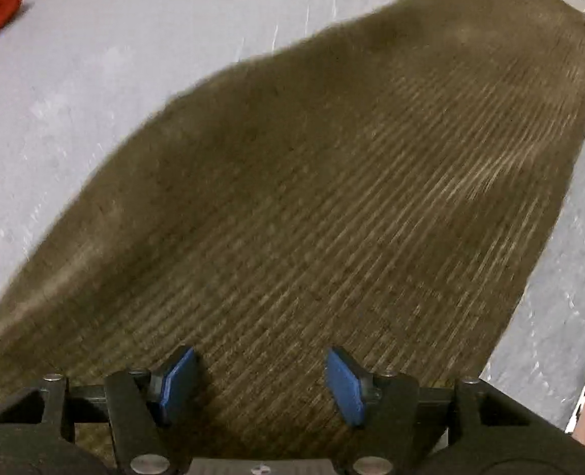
> Estimate the true distance between the surface at (70, 342) and the surface at (504, 435). A rough figure will do.
about 16 centimeters
> Judging from the image, how far is the surface at (54, 200) from the surface at (35, 188)? A rough figure will do.
about 3 centimeters
> How far off is the surface at (173, 298) from whoever took this picture? A rough figure will do.
about 15 centimeters
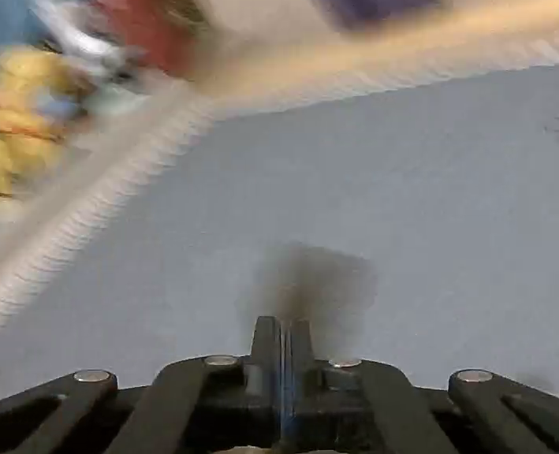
> Estimate the true distance between the surface at (250, 106) and the surface at (434, 63). A rough figure will do.
about 44 centimeters
> Judging from the image, how far is the surface at (465, 180) from the surface at (549, 35)? A rough figure will do.
about 21 centimeters
> How far off is the surface at (549, 35) from whoever took this picture? A rough figure will do.
about 52 centimeters
